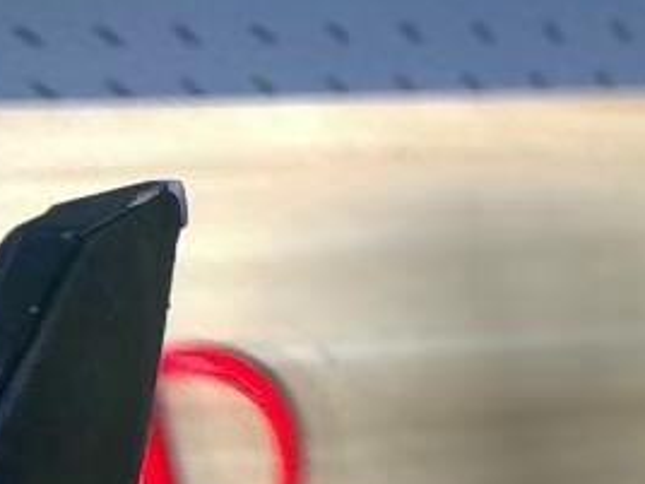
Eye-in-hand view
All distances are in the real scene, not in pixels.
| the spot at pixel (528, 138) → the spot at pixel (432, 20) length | 6.0 centimeters |
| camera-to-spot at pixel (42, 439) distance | 7.3 centimeters |
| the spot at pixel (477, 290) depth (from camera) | 30.1 centimeters |
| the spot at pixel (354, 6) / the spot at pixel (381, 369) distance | 11.6 centimeters |
